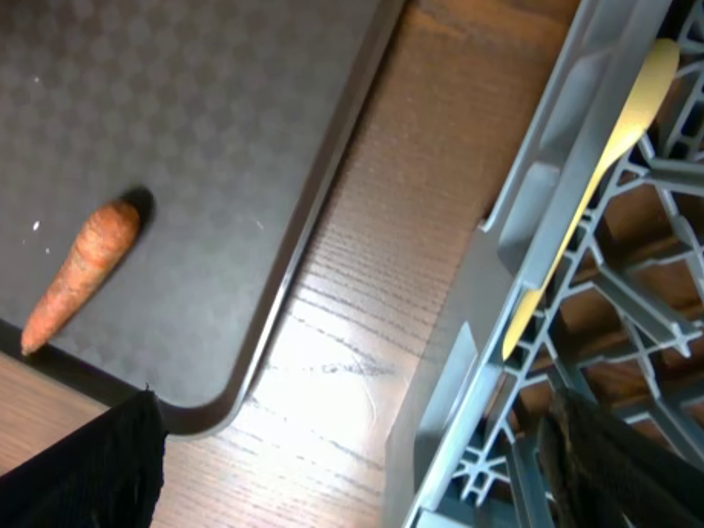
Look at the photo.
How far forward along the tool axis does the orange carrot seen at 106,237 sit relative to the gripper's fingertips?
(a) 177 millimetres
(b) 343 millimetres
a
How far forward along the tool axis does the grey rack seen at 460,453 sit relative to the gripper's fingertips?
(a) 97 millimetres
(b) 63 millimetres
b
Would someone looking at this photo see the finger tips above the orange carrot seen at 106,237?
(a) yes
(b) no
b
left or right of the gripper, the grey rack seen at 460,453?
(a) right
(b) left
a
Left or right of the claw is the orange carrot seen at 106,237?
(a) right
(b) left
b
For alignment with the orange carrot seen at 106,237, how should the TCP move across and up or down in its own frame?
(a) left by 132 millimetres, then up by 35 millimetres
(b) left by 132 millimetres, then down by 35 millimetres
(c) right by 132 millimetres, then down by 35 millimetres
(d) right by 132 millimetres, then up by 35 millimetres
b
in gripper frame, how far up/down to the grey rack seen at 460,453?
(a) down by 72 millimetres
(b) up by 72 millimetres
a
